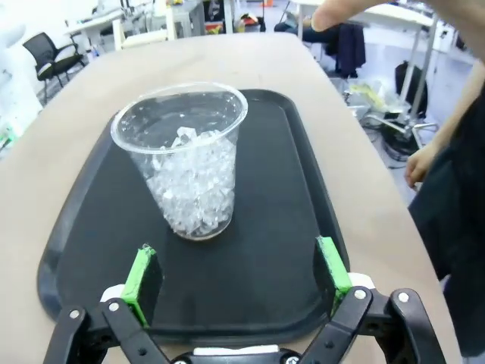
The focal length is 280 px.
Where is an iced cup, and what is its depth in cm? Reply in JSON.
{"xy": [177, 132], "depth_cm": 20.0}
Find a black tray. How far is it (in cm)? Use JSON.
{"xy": [239, 287], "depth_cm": 18.8}
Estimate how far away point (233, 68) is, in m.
0.511
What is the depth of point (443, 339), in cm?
13.8
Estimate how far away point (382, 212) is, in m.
0.243
